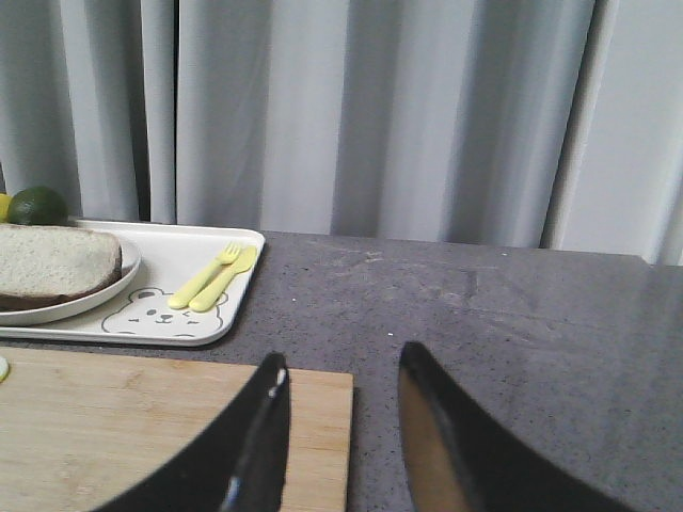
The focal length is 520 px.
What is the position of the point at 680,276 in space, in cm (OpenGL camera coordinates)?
(43.9, -4.2, -68.0)

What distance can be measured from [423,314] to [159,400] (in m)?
0.283

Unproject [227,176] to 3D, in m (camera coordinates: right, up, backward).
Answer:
(-0.159, 0.097, -0.760)

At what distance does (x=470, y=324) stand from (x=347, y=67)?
0.357 metres

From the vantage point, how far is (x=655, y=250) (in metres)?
0.713

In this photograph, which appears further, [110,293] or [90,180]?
[90,180]

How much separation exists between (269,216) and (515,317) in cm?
38.7

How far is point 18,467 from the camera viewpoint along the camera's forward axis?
336 millimetres

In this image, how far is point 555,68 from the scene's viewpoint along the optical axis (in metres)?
0.657

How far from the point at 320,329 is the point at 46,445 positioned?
25.2cm

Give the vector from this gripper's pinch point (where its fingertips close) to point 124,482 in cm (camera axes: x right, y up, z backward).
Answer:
(-13.6, -11.6, -21.3)

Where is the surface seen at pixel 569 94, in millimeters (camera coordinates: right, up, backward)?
(293, 189, -670)

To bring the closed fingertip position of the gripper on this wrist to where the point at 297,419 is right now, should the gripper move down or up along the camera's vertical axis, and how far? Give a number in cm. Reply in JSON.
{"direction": "down", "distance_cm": 9.7}

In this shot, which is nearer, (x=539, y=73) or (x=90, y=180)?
(x=539, y=73)

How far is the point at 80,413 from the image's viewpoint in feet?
1.254

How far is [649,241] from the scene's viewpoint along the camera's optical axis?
0.718 m

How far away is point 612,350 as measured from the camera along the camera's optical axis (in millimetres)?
519

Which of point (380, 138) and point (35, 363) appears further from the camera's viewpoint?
point (380, 138)

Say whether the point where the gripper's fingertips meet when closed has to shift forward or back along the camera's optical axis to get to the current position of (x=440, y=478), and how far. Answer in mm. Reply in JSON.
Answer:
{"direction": "back", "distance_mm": 43}

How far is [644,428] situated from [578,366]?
0.268ft

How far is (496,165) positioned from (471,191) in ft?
0.158

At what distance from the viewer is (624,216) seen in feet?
2.327

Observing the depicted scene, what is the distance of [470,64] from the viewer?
0.663 metres

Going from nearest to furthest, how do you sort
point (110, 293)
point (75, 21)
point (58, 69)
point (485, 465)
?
point (485, 465), point (110, 293), point (75, 21), point (58, 69)

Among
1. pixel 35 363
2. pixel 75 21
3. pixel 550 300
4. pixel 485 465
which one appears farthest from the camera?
pixel 75 21

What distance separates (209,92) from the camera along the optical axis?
27.46 inches

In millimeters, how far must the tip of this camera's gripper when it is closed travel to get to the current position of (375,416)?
316
